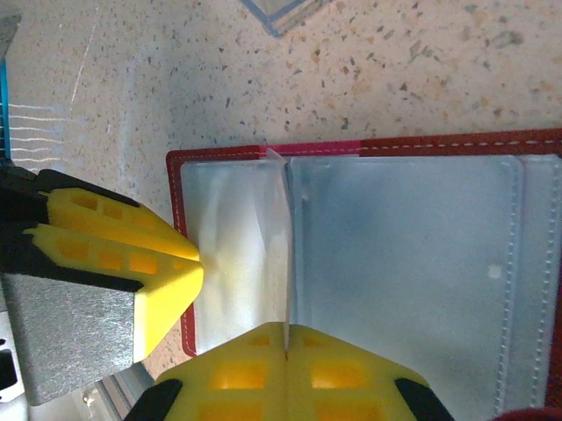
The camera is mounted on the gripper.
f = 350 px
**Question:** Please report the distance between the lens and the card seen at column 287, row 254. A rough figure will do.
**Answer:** 12 cm.

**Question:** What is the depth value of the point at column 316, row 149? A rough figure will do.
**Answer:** 11 cm.

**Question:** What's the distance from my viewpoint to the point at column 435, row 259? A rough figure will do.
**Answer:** 9 cm.

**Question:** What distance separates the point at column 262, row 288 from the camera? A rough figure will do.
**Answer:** 14 cm.

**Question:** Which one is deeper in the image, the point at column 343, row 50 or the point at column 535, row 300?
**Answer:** The point at column 343, row 50.

